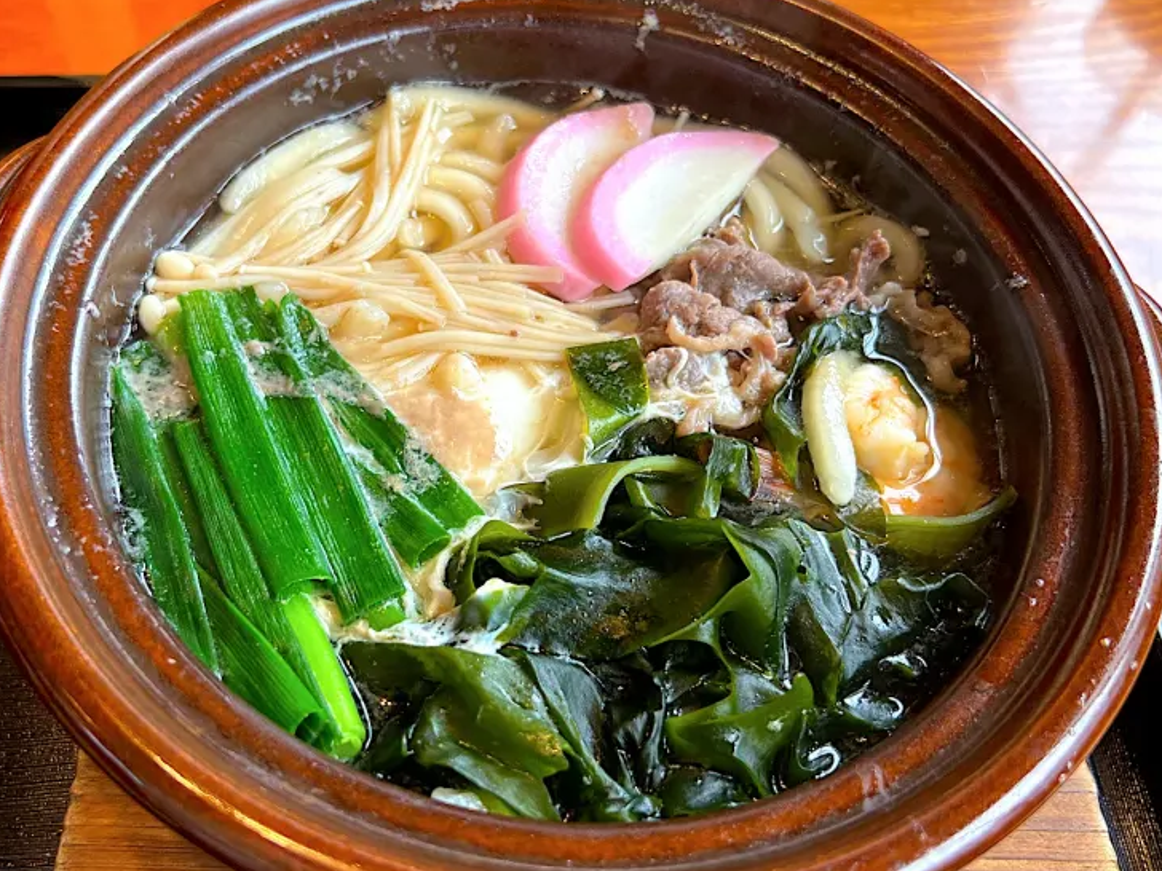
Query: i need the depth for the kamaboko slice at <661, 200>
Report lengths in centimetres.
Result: 28.3 centimetres
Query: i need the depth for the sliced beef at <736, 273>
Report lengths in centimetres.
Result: 27.7 centimetres
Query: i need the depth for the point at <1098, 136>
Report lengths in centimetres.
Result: 36.3 centimetres
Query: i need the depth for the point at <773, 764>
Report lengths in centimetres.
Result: 22.2 centimetres
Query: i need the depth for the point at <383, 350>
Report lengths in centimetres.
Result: 26.8 centimetres
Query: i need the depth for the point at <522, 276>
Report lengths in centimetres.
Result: 27.7 centimetres
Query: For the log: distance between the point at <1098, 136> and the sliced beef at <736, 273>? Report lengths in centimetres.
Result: 14.7 centimetres
